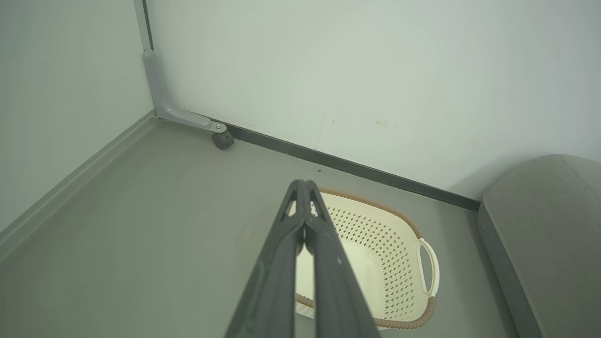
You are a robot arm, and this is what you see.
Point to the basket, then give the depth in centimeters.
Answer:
column 380, row 263, 56.5 cm
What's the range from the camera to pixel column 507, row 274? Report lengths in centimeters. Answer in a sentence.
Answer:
Pixel column 507, row 274 sits about 55.2 cm away.
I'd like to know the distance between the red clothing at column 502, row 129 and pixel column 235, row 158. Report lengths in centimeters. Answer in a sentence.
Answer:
I'd need a view that shows the red clothing, and this one doesn't.
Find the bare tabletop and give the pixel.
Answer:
I can't find the bare tabletop in this picture.
